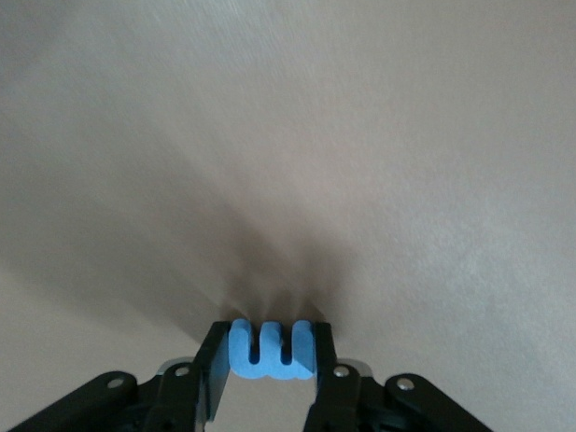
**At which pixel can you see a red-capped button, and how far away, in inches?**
red-capped button not found

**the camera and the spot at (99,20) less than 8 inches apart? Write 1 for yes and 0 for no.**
1

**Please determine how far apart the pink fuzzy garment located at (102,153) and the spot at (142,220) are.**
no pink fuzzy garment in view

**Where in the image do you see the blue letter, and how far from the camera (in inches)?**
(270,348), 5.9 inches

